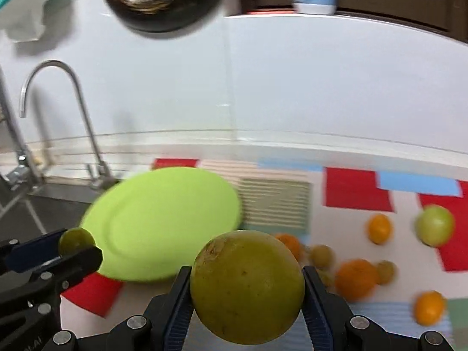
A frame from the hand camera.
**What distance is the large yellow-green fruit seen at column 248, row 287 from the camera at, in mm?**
86 mm

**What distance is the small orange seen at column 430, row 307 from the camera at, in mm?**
185 mm

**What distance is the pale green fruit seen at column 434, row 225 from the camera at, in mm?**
253 mm

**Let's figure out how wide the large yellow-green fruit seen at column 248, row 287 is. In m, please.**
0.044 m

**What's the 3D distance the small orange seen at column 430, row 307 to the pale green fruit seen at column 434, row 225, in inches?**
4.3 in

